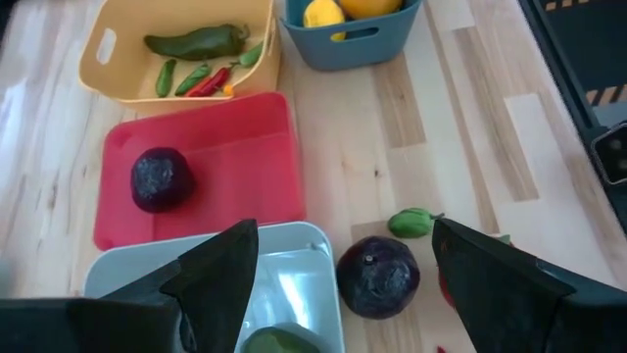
What is the distance that the fingertips are from the red chili near <210, 84>? Answer in inches.
=> 12.9in
